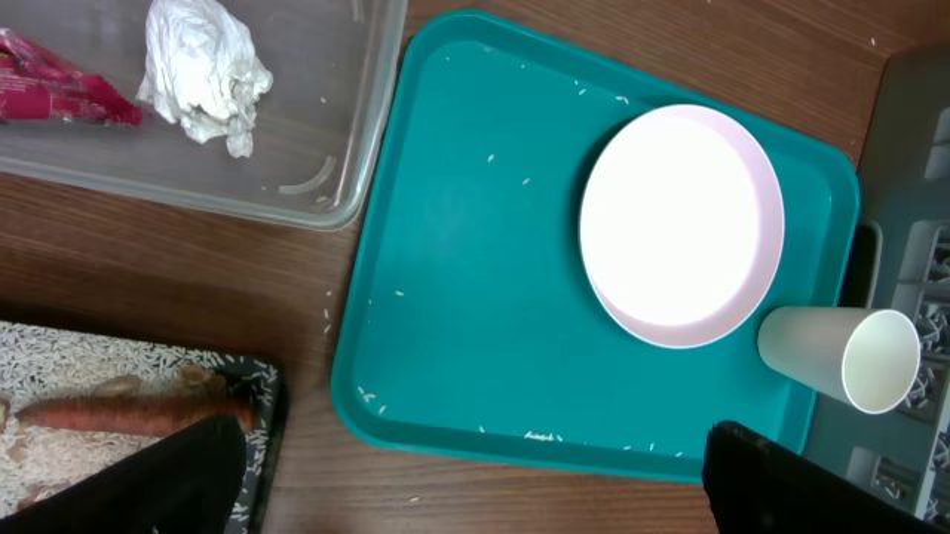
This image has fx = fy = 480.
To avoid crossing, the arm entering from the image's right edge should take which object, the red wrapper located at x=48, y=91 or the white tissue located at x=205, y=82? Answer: the white tissue
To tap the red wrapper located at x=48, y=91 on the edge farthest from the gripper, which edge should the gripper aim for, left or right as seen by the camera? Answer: left
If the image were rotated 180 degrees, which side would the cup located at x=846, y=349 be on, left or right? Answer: left
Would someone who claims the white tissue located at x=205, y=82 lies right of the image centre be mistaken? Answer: yes
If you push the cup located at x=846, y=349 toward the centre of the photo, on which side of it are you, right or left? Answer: right
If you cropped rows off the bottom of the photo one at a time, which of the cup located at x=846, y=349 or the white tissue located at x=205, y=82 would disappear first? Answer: the cup
